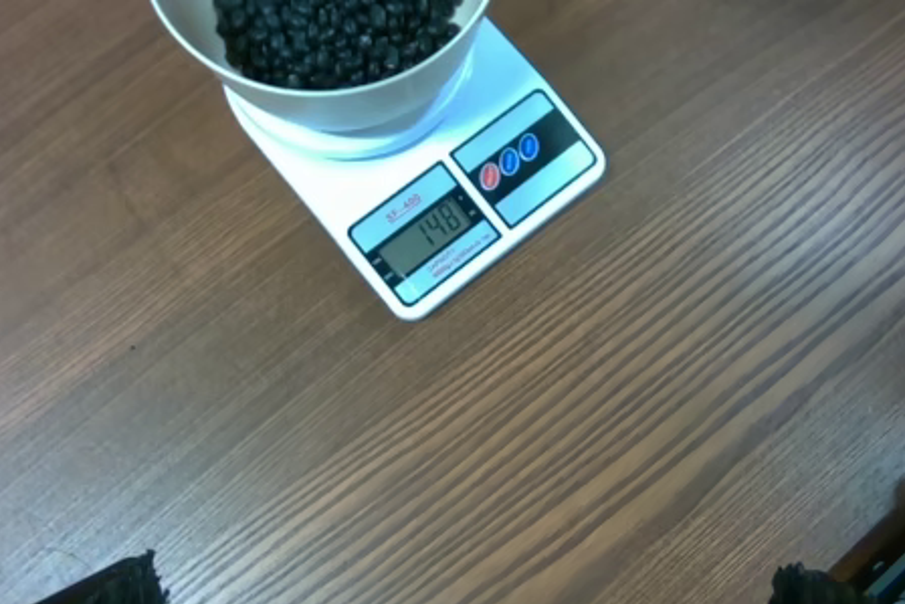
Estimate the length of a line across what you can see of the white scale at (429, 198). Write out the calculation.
Actual size ≈ 15.0 cm
Edge pixels: (315, 214), (517, 53)
Apparent size = √((517 - 315)² + (214 - 53)²) = 258 px
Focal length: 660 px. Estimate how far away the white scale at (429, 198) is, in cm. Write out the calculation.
Depth = focal length · actual size / apparent size = 660 · 15.0 / 258 = 38.4 cm
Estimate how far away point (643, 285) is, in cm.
38.2
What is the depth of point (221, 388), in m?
0.36
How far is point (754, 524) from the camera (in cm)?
36.2
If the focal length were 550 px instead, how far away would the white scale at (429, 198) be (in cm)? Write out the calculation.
Depth = focal length · actual size / apparent size = 550 · 15.0 / 258 = 32.0 cm
